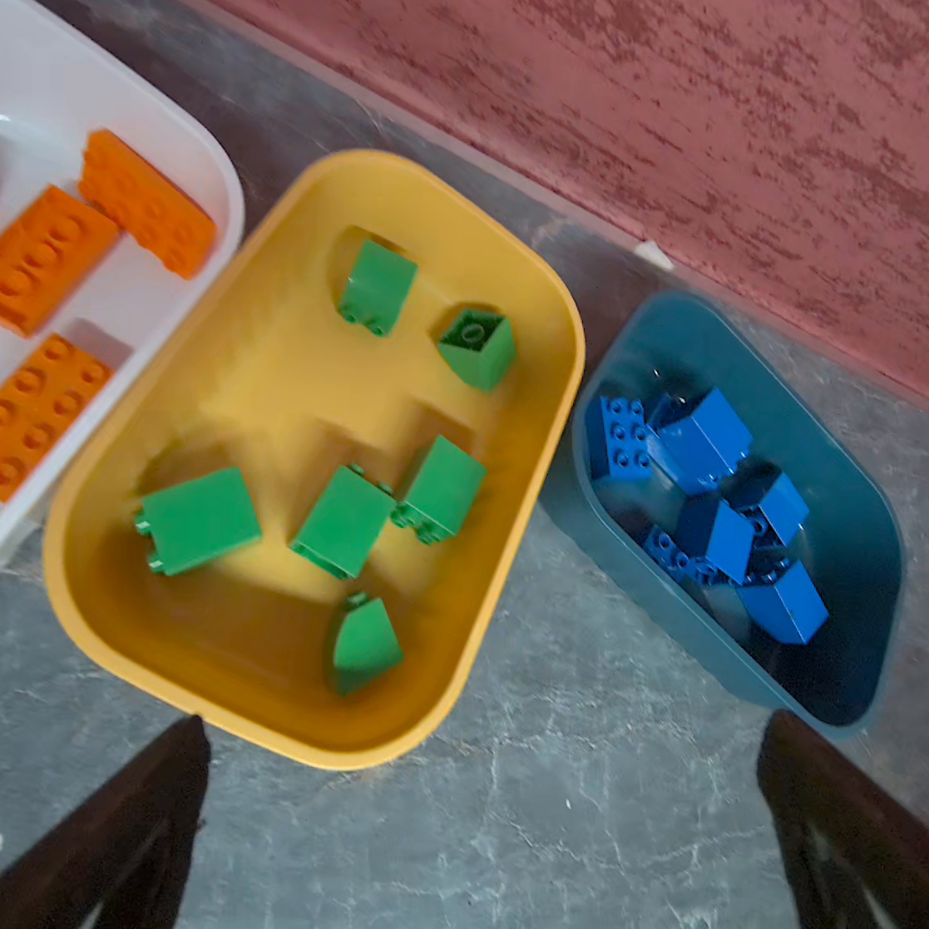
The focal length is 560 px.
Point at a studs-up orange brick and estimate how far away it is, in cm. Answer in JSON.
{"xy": [126, 189], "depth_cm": 26.2}
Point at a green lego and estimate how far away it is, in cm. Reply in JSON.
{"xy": [199, 518], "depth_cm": 23.2}
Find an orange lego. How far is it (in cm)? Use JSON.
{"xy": [21, 279], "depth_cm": 24.8}
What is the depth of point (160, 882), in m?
0.082
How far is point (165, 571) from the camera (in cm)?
22.4
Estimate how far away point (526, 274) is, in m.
0.308
